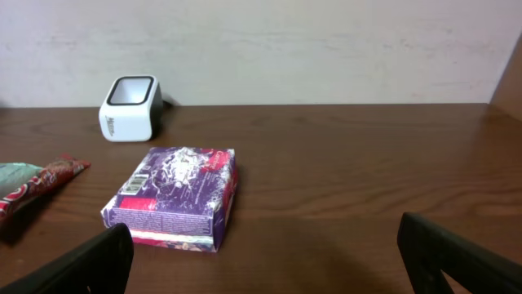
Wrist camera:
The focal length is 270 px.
(1) From the camera's view, to which side is the gripper displaced from the long red-brown candy bar wrapper, right or left?
Solution: right
(2) For a narrow frame that holds only half the photo, right or left, which half should go in so the long red-brown candy bar wrapper is excluded?
Solution: right
(3) To close the horizontal gap between the teal plastic packet at (17,171) and the gripper by moving only the teal plastic packet at (17,171), should it be shifted left or right?
Solution: right
